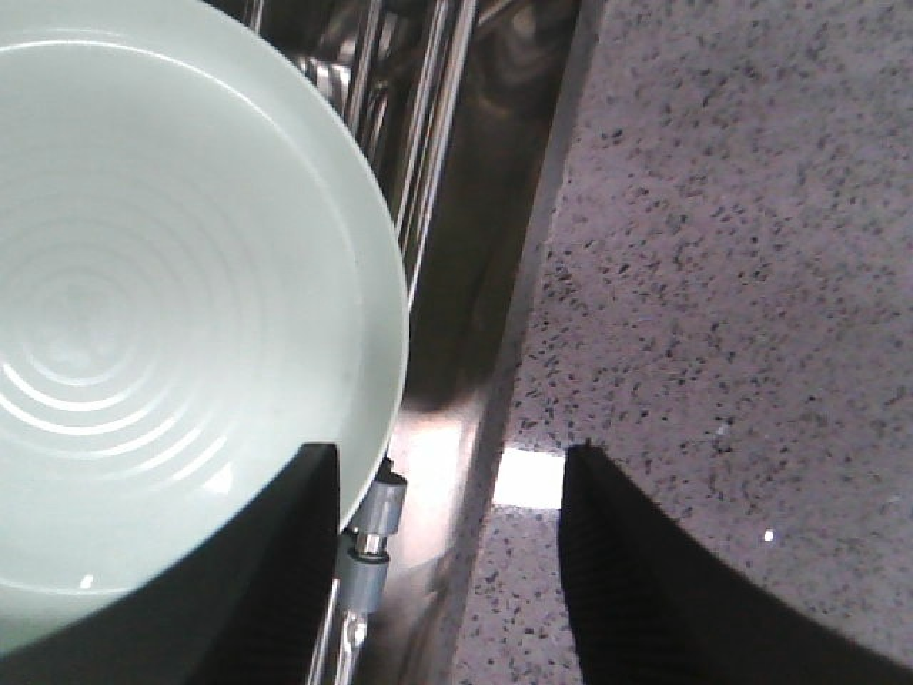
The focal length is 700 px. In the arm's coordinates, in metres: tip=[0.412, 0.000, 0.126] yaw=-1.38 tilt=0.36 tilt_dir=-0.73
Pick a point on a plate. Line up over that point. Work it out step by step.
Plate: at (204, 300)
Where the gripper would land: (376, 395)
Error right in the picture ≈ -0.043 m
Error up in the picture ≈ 0.023 m
Picture right, in the arm's axes = (cos(yaw), sin(yaw)) = (cos(-1.38), sin(-1.38)) = (0.190, -0.982)
Picture up, in the arm's axes = (-sin(yaw), cos(yaw)) = (0.982, 0.190)
Move = error right · picture right + error up · picture up = -0.043 · (0.190, -0.982) + 0.023 · (0.982, 0.190) = (0.014, 0.047) m
New position = tip + move = (0.412, 0.000) + (0.014, 0.047) = (0.426, 0.047) m
Distance to move = √(0.014² + 0.047²) = 0.049 m
Lined up before the move (within 0.02 m)? 0.049 ≥ 0.02, so no
